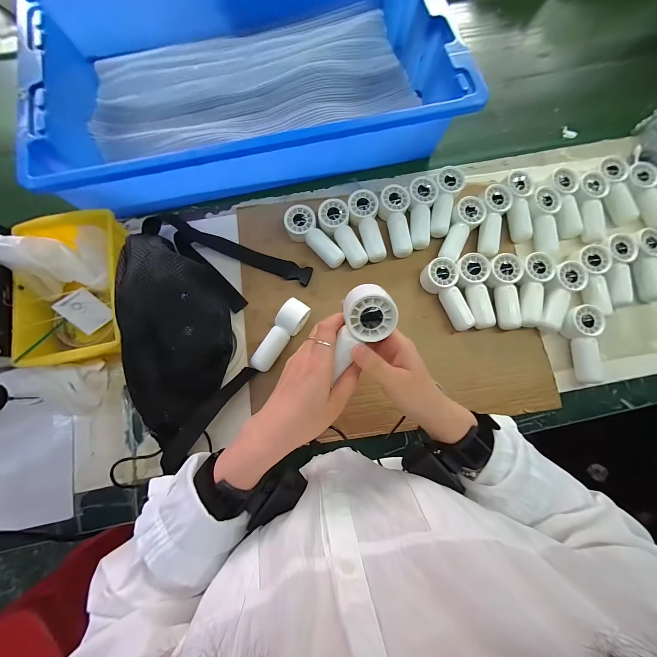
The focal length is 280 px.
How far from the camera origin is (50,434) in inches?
15.04

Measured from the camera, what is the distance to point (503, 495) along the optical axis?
0.888ft

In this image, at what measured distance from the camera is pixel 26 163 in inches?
14.28

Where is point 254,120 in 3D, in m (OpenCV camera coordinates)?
(-0.137, -0.384, 0.513)

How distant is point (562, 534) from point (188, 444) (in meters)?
0.40

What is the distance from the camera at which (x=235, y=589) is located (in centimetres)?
20.4

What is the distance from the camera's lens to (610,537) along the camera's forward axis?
0.23 m

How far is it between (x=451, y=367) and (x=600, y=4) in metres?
1.11

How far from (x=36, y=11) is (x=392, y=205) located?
0.61 m

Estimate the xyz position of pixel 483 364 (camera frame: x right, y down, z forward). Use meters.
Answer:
(0.228, 0.053, 0.410)

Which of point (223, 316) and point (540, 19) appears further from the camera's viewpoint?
point (540, 19)

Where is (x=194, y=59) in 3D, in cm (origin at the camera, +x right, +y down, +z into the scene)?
(-25.5, -51.3, 53.1)

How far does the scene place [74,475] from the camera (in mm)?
375

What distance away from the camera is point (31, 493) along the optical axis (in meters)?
0.37

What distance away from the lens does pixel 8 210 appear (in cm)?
68.8

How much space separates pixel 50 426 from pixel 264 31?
0.77 metres

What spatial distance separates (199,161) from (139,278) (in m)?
0.19

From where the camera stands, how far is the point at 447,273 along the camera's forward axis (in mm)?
412

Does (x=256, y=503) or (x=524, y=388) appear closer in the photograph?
(x=256, y=503)

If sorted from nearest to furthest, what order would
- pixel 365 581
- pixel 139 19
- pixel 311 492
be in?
pixel 365 581
pixel 311 492
pixel 139 19

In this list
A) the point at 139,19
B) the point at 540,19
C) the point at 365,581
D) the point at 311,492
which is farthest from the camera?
the point at 540,19

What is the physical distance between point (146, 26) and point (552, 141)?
0.77 m

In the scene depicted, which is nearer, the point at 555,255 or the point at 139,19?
the point at 555,255
